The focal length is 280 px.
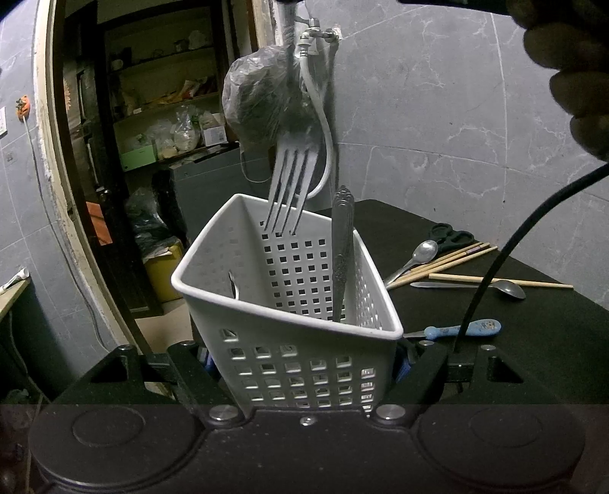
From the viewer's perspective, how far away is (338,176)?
0.85m

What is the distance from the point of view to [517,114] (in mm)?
288

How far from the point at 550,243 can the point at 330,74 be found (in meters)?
0.70

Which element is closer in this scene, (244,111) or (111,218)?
(244,111)

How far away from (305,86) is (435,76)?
0.35 m

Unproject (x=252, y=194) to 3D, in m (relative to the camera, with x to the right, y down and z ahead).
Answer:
(-0.237, -0.294, 1.196)

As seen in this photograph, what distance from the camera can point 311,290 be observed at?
0.21 metres

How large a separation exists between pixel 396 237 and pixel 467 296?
20.4cm

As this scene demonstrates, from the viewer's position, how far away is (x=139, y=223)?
1508mm

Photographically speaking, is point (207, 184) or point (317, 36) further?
point (207, 184)

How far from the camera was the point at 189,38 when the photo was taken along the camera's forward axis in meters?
1.39

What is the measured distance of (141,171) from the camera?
1.65 m

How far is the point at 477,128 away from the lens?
14.43 inches

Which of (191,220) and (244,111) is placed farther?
(191,220)

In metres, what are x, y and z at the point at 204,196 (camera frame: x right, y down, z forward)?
(-0.434, -0.276, 1.126)

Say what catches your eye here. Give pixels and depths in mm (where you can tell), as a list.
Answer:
- white perforated basket (289, 342)
- black table (533, 342): 230 mm
- blue-handled utensil (483, 327): 252 mm
- ornate metal handle (341, 258)
- black cable (495, 266)
- fork (291, 179)

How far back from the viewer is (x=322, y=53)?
2.181 feet

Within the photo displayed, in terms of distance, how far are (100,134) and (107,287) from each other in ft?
3.04
